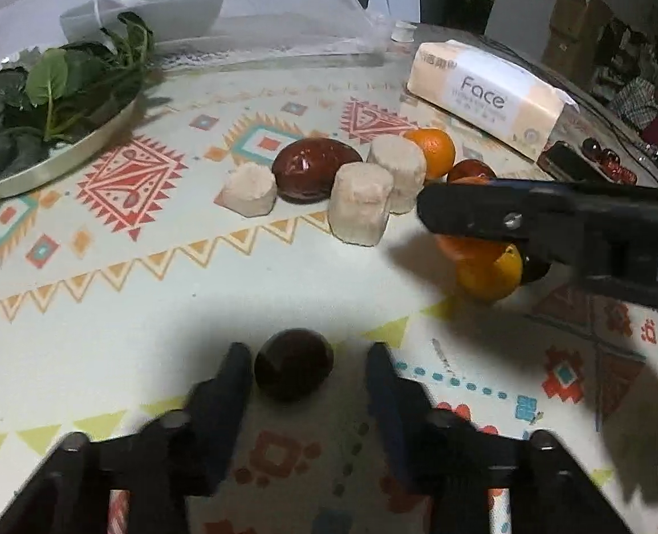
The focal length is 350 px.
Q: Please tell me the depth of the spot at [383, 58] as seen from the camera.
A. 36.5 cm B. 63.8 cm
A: A. 36.5 cm
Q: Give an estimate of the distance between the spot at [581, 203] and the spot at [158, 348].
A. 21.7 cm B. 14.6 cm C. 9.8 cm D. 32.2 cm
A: B. 14.6 cm
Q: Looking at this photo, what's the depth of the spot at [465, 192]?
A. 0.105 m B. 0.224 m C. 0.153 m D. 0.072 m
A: A. 0.105 m
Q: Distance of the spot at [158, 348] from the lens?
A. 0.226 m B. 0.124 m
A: B. 0.124 m
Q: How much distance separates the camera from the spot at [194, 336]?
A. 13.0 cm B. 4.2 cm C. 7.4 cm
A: A. 13.0 cm
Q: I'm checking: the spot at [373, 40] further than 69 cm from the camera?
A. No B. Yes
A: A. No
